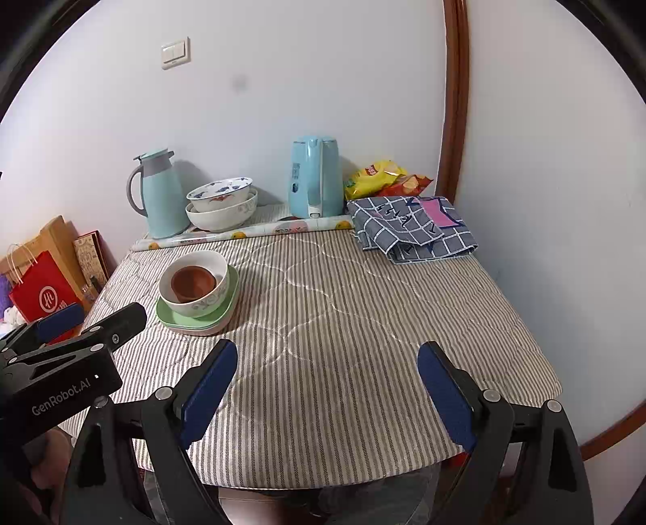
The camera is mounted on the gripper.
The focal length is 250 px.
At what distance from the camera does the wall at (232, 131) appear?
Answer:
about 0.570 m
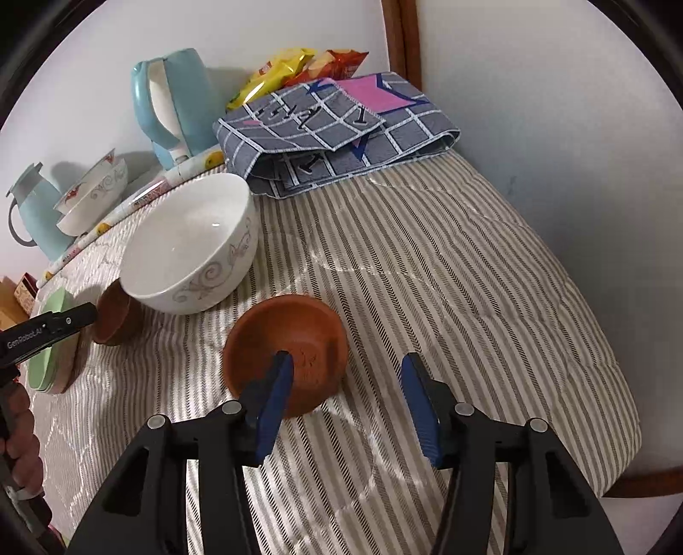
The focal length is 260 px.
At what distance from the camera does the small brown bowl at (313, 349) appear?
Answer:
about 0.150 m
